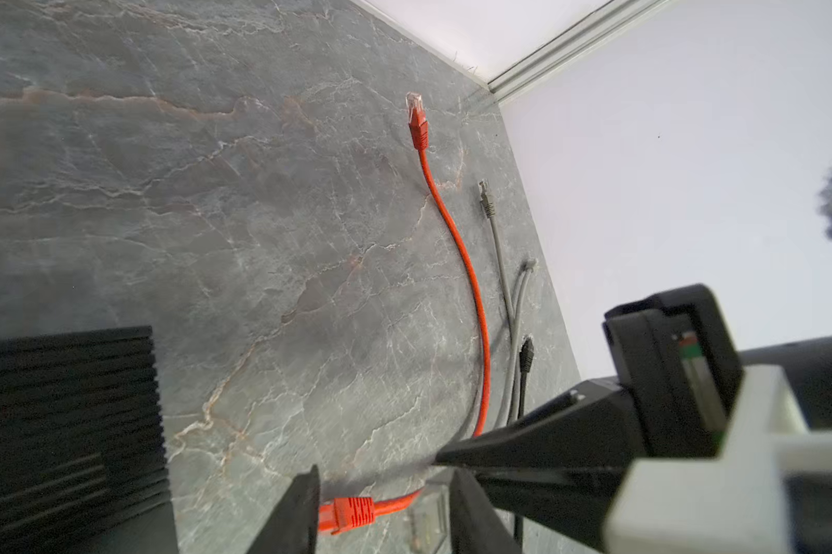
Depth aside, aligning with the red plug at 414,102 needs a move of 32 millimetres right and 90 millimetres up.
